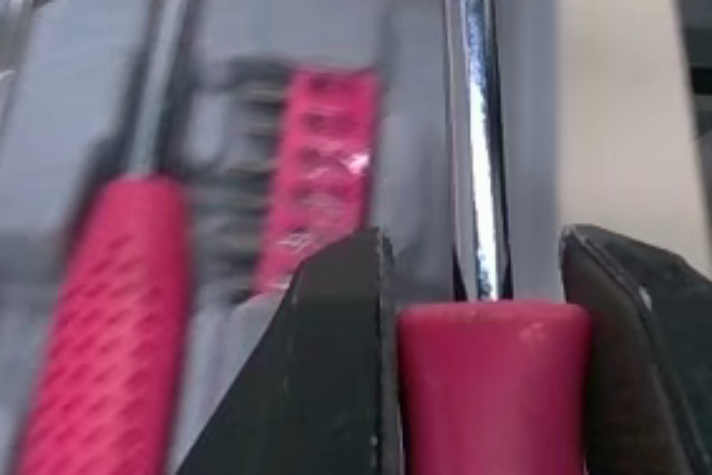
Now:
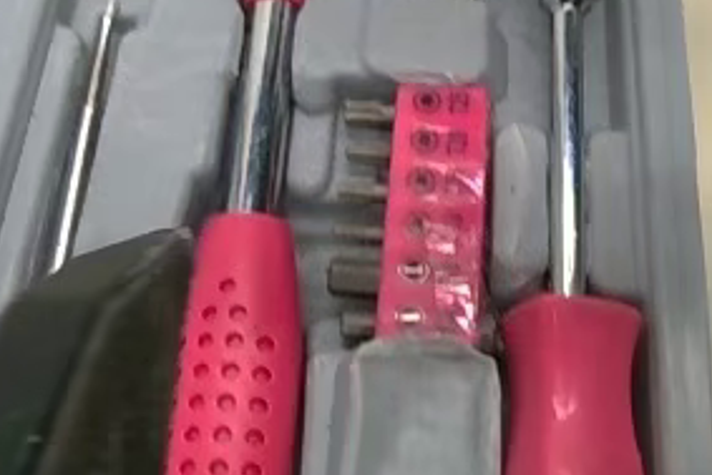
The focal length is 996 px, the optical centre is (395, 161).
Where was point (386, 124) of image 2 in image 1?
[279, 105]
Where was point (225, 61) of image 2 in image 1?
[133, 38]
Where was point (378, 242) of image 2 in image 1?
[263, 212]
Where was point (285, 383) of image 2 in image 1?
[168, 335]
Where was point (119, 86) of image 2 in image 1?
[31, 55]
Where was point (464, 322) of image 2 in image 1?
hidden
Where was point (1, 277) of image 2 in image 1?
out of view
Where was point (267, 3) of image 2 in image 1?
out of view
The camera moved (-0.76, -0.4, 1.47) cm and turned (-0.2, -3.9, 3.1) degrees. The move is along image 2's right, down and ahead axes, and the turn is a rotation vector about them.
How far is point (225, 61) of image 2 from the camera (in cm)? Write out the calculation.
Same point in image 1: (133, 38)
Lens distortion: small
Without the rotation = (133, 38) rotated by (0.2, 3.9, -3.1) degrees = (198, 49)
Disparity in x = 198 - 225 = -27 px
Pixels from centre = 198 - 395 = -197 px
Depth = (focal length × move right - pixels from centre × move ahead) / disparity = (996 × (-0.76) - (-197) × 1.47) / (-27) = (-756.96 - (-289.59)) / (-27) = -467.37 / (-27) = 17.3 cm
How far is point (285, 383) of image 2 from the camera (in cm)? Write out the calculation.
Same point in image 1: (168, 335)
Lens distortion: small
Without the rotation = (168, 335) rotated by (0.2, 3.9, -3.1) degrees = (248, 339)
Disparity in y = 339 - 383 = -44 px
Pixels from centre = 339 - 161 = 178 px
Depth = (focal length × move down - pixels from centre × move ahead) / disparity = (996 × (-0.4) - 178 × 1.47) / (-44) = (-398.4 - 261.66) / (-44) = -660.06 / (-44) = 15.0 cm
